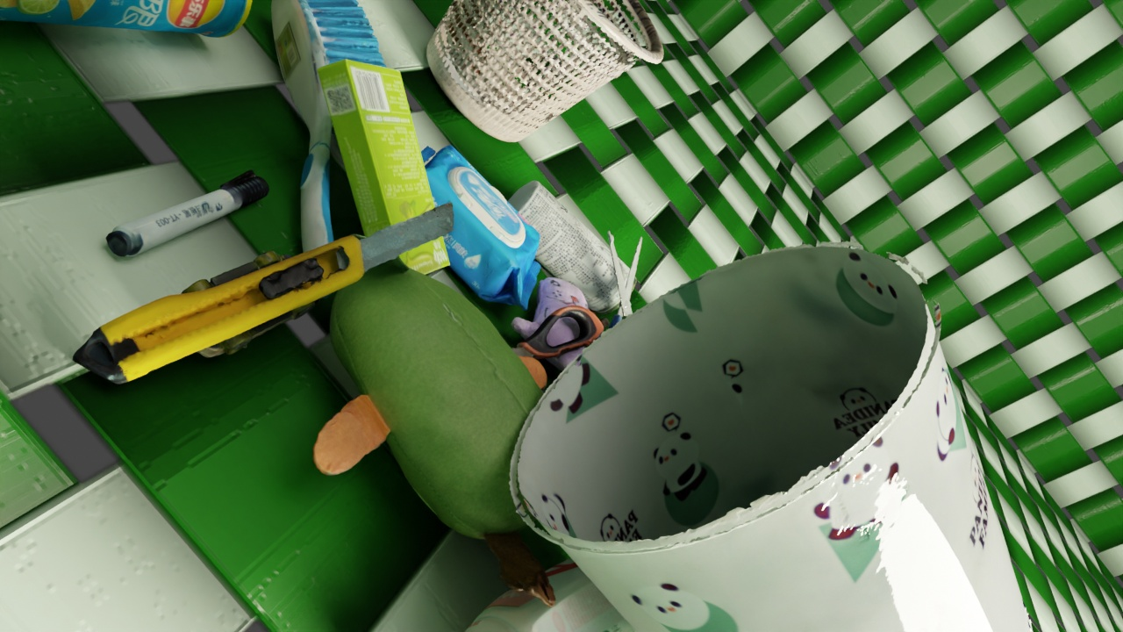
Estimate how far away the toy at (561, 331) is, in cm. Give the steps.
Edges: (565, 280), (524, 339)
Real span ≈ 6.4 cm
Span in the image = sqrt((565 - 524)^2 + (339 - 280)^2) = 72 px
Focal length ≈ 810 px
Distance = focal length * real span / span in the image = 810 * 6.4 / 72 = 72.0 cm
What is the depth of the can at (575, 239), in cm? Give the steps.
Edges: (509, 198), (620, 293)
Real span ≈ 14.5 cm
Span in the image = sqrt((620 - 509)^2 + (293 - 198)^2) = 146 px
Distance = focal length * real span / span in the image = 810 * 14.5 / 146 = 80.4 cm
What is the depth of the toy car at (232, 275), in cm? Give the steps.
Edges: (198, 351), (310, 305)
Real span ≈ 7.0 cm
Span in the image = sqrt((310 - 198)^2 + (351 - 305)^2) = 121 px
Distance = focal length * real span / span in the image = 810 * 7.0 / 121 = 46.9 cm
